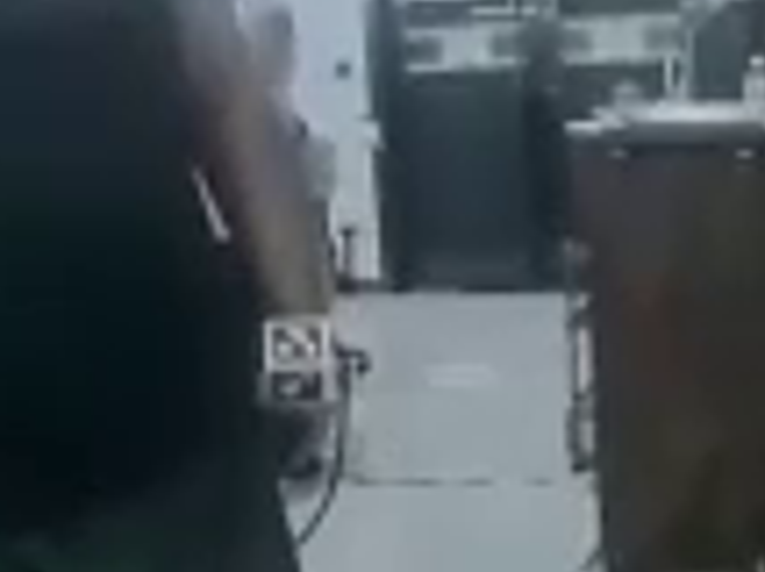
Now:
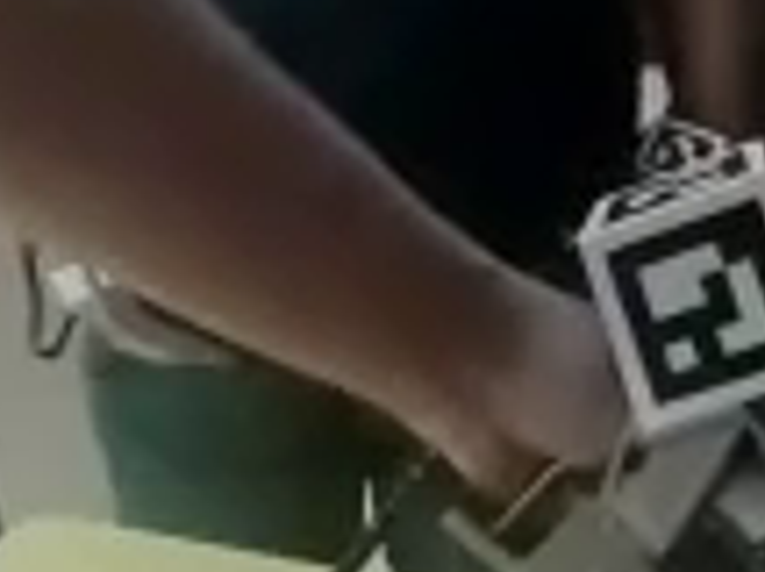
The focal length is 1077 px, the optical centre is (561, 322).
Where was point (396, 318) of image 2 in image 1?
moved
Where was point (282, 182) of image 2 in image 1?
moved
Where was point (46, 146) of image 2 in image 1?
moved
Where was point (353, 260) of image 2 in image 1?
moved
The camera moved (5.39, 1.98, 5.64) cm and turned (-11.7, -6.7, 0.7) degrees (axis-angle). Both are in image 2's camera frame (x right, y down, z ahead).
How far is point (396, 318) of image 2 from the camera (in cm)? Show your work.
Same point in image 1: it moved, so can't triangulate
Depth by eye ≈ 33.3 cm
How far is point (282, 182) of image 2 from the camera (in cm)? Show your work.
Same point in image 1: it moved, so can't triangulate
Depth by eye ≈ 30.3 cm
